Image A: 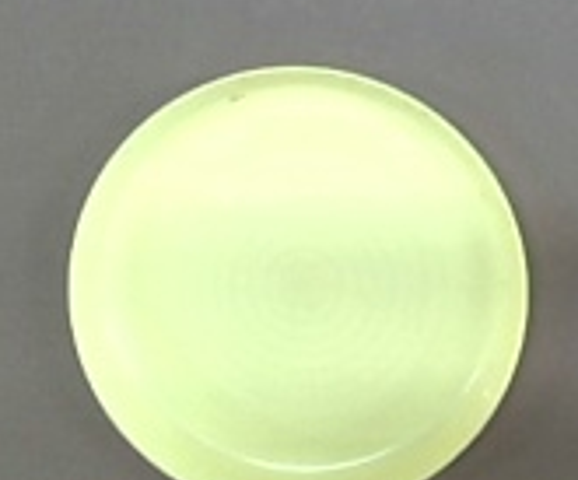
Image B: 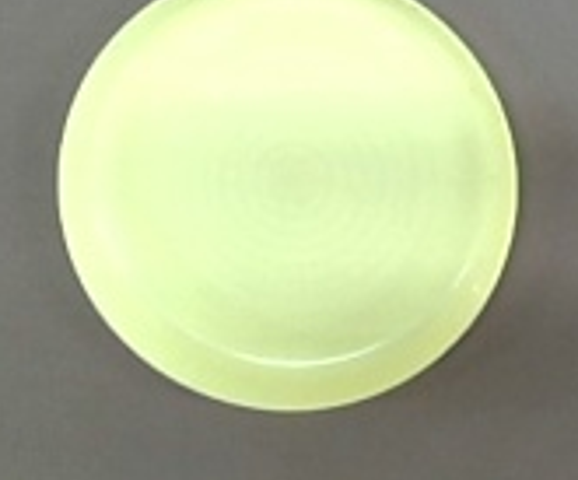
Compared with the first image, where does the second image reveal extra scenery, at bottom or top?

Bottom

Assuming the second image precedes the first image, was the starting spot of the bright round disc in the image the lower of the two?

No

